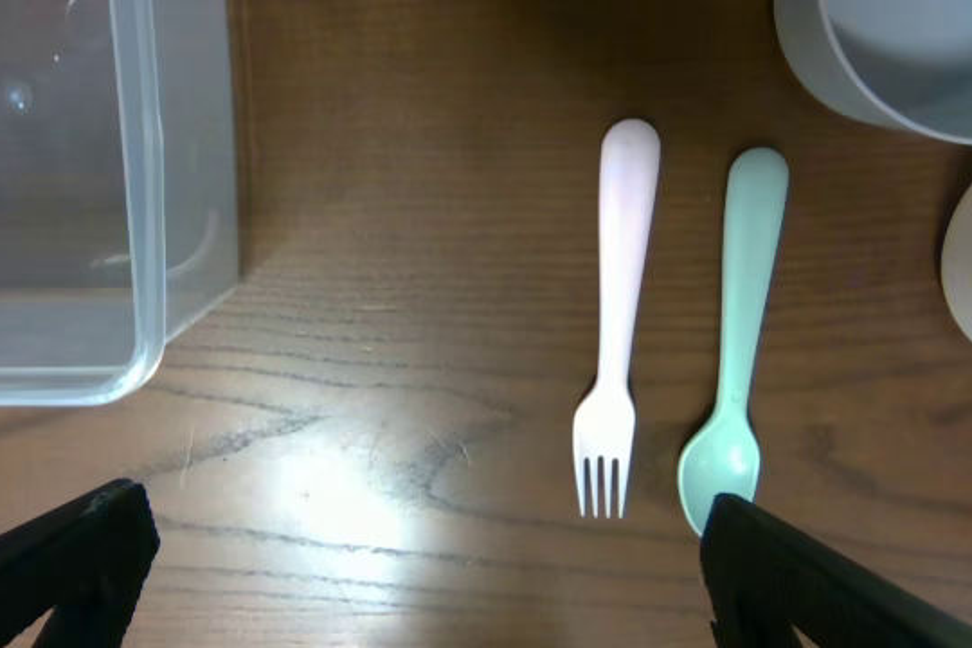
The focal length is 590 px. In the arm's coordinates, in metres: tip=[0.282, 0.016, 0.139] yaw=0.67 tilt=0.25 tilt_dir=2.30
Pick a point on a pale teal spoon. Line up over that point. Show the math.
Pale teal spoon: pixel (719, 468)
Where the gripper would land: (427, 340)
Error right in the image ≈ 0.123 m
Error up in the image ≈ -0.053 m
Image right, in the arm's axes = (cos(yaw), sin(yaw)) = (cos(0.67), sin(0.67)) = (0.784, 0.621)
Image up, in the arm's axes = (-sin(yaw), cos(yaw)) = (-0.621, 0.784)
Move = error right × image right + error up × image up = 0.123 × (0.784, 0.621) + (-0.053) × (-0.621, 0.784) = (0.129, 0.035) m
New position = tip + move = (0.282, 0.016) + (0.129, 0.035) = (0.411, 0.051) m
Length of the move = √(0.129² + 0.035²) = 0.134 m
Lined up before the move (within 0.02 m)? 0.134 ≥ 0.02, so no
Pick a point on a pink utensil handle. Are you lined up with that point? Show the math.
Pink utensil handle: pixel (630, 150)
Where the gripper would land: (427, 340)
Error right in the image ≈ 0.076 m
Error up in the image ≈ 0.076 m
Image right, in the arm's axes = (cos(yaw), sin(yaw)) = (cos(0.67), sin(0.67)) = (0.784, 0.621)
Image up, in the arm's axes = (-sin(yaw), cos(yaw)) = (-0.621, 0.784)
Move = error right × image right + error up × image up = 0.076 × (0.784, 0.621) + 0.076 × (-0.621, 0.784) = (0.012, 0.107) m
New position = tip + move = (0.282, 0.016) + (0.012, 0.107) = (0.294, 0.123) m
Length of the move = √(0.012² + 0.107²) = 0.108 m
Lined up (within 0.02 m)? 0.108 ≥ 0.02, so no
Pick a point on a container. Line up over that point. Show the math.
Container: pixel (42, 179)
Where the gripper would land: (427, 340)
Error right in the image ≈ -0.157 m
Error up in the image ≈ 0.066 m
Image right, in the arm's axes = (cos(yaw), sin(yaw)) = (cos(0.67), sin(0.67)) = (0.784, 0.621)
Image up, in the arm's axes = (-sin(yaw), cos(yaw)) = (-0.621, 0.784)
Move = error right × image right + error up × image up = -0.157 × (0.784, 0.621) + 0.066 × (-0.621, 0.784) = (-0.164, -0.046) m
New position = tip + move = (0.282, 0.016) + (-0.164, -0.046) = (0.118, -0.030) m
Length of the move = √((-0.164)² + (-0.046)²) = 0.170 m
Lined up before the move (within 0.02 m)? 0.170 ≥ 0.02, so no
